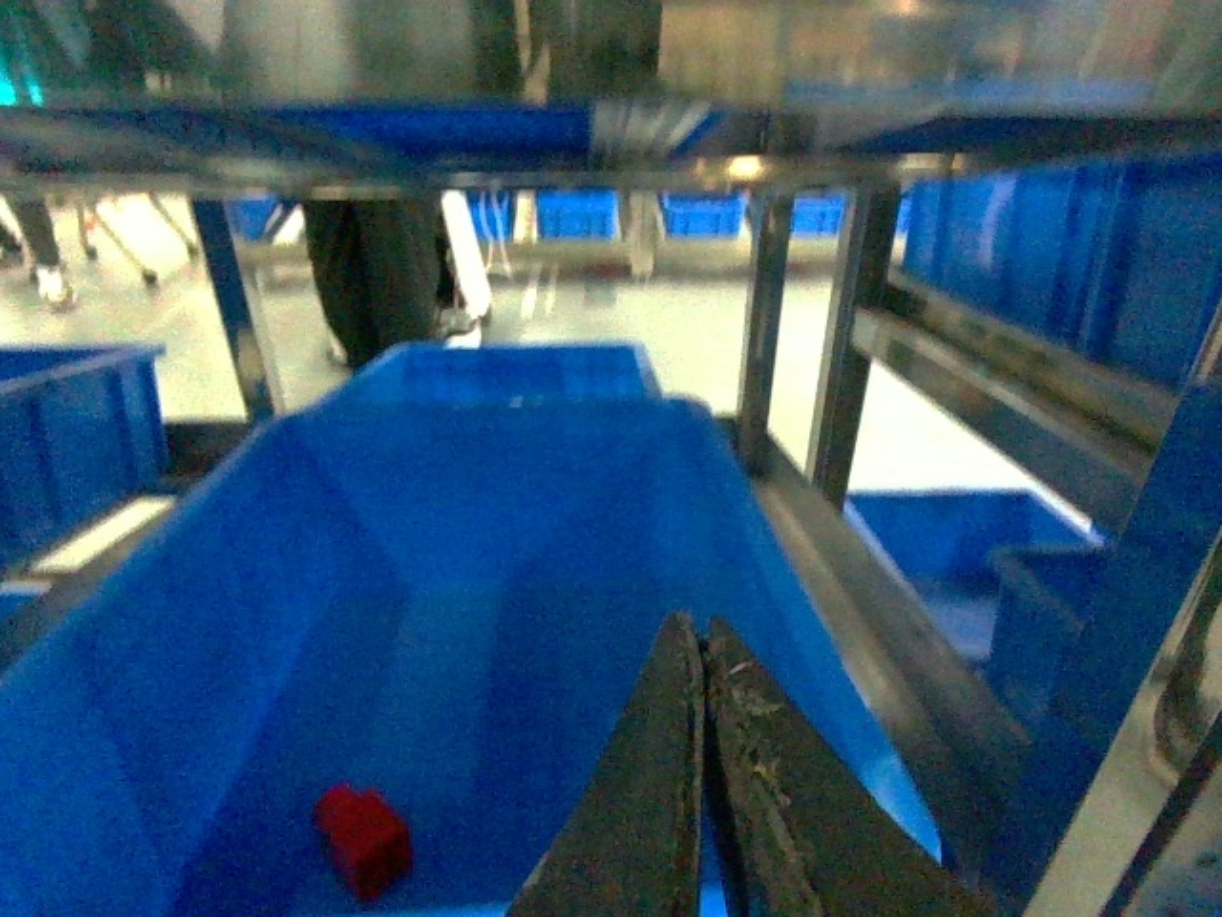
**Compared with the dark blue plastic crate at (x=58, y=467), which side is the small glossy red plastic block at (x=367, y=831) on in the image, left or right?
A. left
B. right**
B

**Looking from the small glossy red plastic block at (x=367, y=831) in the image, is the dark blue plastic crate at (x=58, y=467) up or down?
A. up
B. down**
A

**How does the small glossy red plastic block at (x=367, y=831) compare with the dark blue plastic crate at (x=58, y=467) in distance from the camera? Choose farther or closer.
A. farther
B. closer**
B

